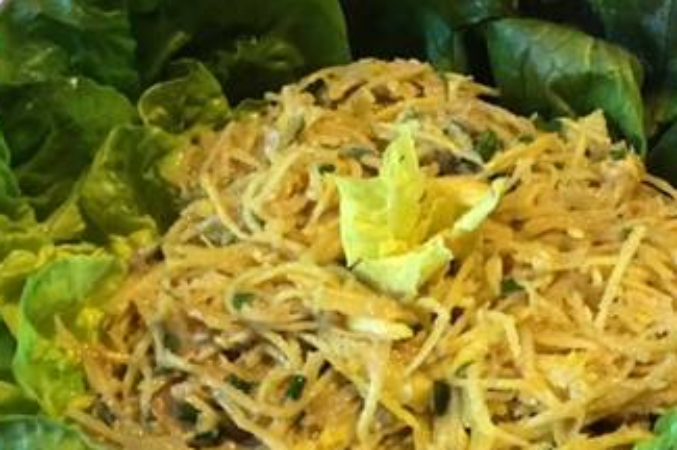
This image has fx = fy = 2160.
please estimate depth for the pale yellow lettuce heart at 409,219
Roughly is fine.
25 in.
